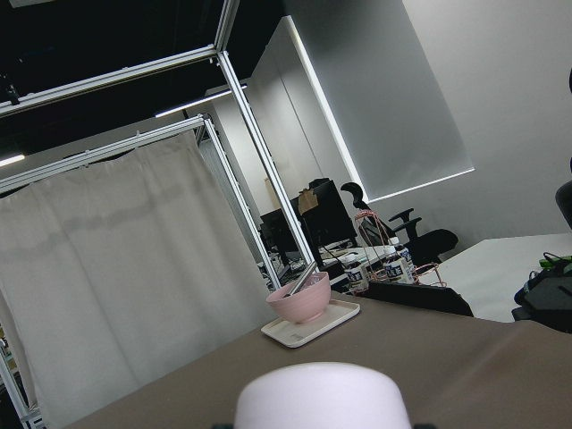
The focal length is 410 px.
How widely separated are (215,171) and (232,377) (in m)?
1.27

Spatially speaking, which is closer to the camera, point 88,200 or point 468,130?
point 88,200

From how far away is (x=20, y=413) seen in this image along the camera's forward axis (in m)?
1.68

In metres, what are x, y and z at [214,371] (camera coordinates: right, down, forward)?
(-0.191, 0.415, 1.083)

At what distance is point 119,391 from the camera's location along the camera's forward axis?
5.656 ft

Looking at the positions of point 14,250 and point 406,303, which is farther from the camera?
point 14,250

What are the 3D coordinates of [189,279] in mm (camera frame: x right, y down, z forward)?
(-444, 299, 1871)

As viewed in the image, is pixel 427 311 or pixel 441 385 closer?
pixel 441 385

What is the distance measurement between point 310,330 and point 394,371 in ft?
1.38

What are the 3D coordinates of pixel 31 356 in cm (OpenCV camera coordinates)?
(-102.3, 57.3, 164.9)

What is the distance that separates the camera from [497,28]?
2528 millimetres

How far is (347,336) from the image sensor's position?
0.93 m

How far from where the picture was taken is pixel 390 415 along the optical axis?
0.11 meters

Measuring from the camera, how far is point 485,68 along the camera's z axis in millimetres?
2697

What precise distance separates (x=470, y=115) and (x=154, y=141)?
219.6 cm

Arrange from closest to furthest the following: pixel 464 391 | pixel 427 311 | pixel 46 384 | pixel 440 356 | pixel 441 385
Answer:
pixel 464 391, pixel 441 385, pixel 440 356, pixel 427 311, pixel 46 384

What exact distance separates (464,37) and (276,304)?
97.43 inches

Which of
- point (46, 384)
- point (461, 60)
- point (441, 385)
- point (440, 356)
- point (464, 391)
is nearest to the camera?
point (464, 391)

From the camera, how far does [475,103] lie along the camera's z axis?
9.381ft

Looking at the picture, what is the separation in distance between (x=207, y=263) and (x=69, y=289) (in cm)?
58.1

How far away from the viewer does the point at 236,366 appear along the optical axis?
1046 mm

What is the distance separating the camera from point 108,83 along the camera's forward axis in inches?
51.64

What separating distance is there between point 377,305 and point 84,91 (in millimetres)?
1090
